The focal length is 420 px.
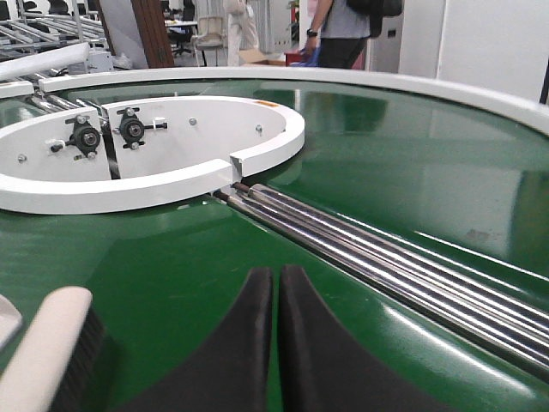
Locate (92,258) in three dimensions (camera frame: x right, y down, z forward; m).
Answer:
(-0.209, 0.076, 0.495)

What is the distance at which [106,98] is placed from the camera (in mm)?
1359

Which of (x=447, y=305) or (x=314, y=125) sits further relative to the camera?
(x=314, y=125)

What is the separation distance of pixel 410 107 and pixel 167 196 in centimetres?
77.4

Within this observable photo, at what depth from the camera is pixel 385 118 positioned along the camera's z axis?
104.5cm

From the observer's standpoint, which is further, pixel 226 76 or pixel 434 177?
pixel 226 76

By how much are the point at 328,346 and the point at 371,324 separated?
1.075ft

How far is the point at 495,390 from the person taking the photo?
31.5 cm

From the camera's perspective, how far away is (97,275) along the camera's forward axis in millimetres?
465

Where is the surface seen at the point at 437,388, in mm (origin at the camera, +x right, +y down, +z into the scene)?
(122, 146, 318)

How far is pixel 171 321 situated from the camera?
396 mm

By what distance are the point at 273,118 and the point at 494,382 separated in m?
0.747

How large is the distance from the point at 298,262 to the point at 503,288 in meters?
0.209

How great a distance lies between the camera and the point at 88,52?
6.060 ft

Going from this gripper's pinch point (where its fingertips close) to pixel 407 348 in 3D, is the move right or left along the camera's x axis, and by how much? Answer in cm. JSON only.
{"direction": "right", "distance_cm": 11.2}

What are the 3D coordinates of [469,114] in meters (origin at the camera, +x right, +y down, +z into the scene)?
(0.483, -0.193, 1.051)

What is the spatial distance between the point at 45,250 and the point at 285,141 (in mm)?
418

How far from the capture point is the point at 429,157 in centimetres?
78.6

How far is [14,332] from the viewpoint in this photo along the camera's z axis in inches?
15.17

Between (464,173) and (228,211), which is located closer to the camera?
(228,211)

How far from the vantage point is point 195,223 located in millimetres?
567

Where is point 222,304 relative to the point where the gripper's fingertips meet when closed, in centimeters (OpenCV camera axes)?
(-5.0, 7.9, 29.6)

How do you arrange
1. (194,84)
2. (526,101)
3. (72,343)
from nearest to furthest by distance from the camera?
(72,343)
(526,101)
(194,84)

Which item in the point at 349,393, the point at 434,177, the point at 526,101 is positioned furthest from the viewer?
the point at 526,101

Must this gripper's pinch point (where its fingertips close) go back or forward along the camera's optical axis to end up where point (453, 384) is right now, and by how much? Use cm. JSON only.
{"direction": "forward", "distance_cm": 20.1}

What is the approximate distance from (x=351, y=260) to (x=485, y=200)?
26.1 cm

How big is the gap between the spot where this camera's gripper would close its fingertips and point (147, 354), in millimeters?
283
